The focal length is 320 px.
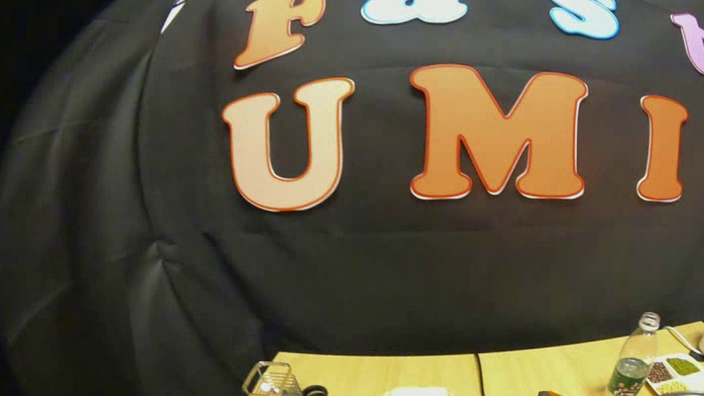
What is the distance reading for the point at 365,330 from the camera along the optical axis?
25.20 inches

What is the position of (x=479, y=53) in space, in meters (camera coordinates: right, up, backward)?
(0.206, 0.325, -0.506)

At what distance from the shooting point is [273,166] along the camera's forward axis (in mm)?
627

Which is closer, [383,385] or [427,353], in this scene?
[383,385]

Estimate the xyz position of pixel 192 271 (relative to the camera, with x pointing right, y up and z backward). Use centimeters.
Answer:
(-39.5, -16.5, -66.3)

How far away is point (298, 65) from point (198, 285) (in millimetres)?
577

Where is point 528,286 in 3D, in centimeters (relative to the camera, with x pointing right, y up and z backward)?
(35.1, -19.8, -53.4)

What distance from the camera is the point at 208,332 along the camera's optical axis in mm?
643

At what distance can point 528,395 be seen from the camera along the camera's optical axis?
35.6 cm

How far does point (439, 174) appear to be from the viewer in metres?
0.547

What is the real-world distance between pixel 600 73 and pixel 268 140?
679 millimetres

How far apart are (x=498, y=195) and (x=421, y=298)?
0.923 feet

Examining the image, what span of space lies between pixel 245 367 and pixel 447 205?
676mm

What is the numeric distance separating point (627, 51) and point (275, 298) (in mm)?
1009

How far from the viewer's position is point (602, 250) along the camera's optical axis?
0.482 meters

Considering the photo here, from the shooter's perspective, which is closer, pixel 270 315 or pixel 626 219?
pixel 626 219

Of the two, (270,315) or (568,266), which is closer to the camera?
(568,266)

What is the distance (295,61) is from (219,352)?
75.1cm

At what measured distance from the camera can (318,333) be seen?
67.1 cm

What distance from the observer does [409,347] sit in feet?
2.046

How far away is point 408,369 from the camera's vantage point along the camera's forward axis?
1.620ft
